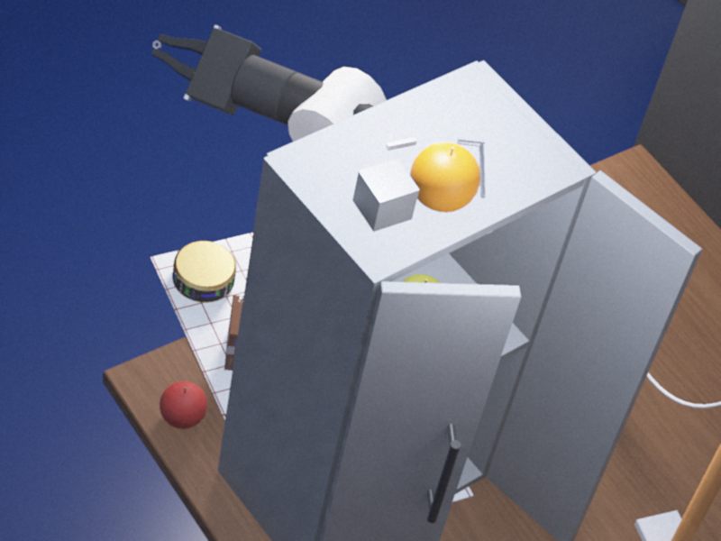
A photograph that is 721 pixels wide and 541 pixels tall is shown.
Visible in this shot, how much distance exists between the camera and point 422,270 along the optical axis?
2.174 metres

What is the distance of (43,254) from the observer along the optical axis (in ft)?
10.926

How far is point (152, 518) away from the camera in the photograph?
3014mm

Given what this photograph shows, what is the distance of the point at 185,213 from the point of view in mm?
3440

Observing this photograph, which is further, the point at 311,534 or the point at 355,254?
the point at 311,534

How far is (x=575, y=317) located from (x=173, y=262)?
643 millimetres

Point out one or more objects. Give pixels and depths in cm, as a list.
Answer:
- hex key (481, 161): 190.0 cm

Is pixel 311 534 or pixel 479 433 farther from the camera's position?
pixel 479 433

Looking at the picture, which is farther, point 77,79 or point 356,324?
point 77,79

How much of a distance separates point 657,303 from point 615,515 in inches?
19.38

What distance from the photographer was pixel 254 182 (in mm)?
3513

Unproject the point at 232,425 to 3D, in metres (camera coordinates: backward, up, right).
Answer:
(-2.210, -0.185, -0.154)

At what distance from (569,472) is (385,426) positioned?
0.352 meters

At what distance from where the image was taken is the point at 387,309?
179.9cm

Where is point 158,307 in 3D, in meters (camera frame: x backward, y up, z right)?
(-3.292, -0.065, -0.361)

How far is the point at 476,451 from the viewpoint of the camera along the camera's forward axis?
233.3 cm

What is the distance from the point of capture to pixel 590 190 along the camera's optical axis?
1929 millimetres

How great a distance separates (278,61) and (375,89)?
1.432 metres
